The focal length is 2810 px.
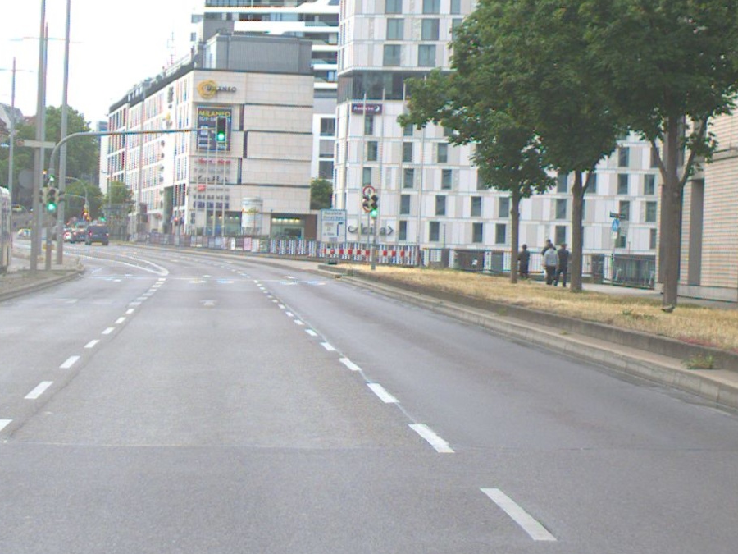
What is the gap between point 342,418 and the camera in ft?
78.5

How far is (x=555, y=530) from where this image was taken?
14923 mm

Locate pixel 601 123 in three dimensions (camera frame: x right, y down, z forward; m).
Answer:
(5.97, -3.92, 72.74)

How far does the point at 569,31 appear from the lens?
193 ft

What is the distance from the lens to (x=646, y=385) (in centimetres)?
2996

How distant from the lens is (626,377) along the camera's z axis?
3158 cm

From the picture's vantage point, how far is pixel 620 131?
7271 cm

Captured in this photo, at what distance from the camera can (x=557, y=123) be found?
76.3 m

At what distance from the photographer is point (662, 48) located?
56.4 m

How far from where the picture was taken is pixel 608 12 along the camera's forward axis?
58.1 meters

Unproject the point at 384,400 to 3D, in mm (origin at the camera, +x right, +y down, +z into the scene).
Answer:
(142, 1159, 26730)
